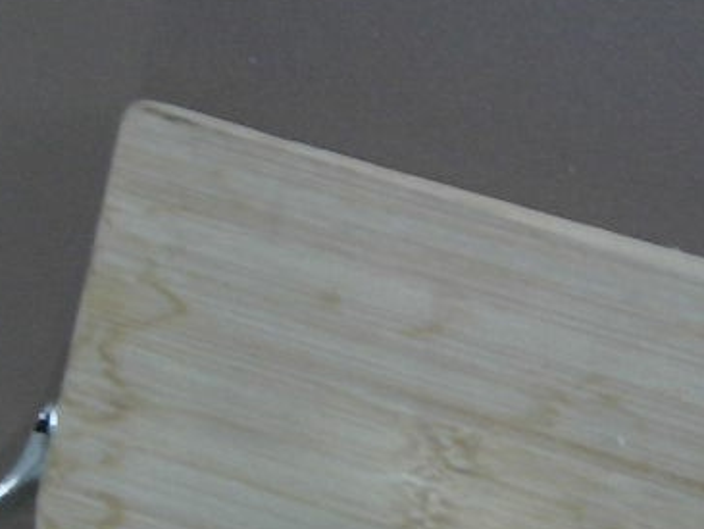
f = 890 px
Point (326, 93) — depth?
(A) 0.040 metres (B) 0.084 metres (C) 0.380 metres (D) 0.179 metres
D

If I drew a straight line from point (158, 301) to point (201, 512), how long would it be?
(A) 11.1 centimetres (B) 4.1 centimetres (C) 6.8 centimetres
B

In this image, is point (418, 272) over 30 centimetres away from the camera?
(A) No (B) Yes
A

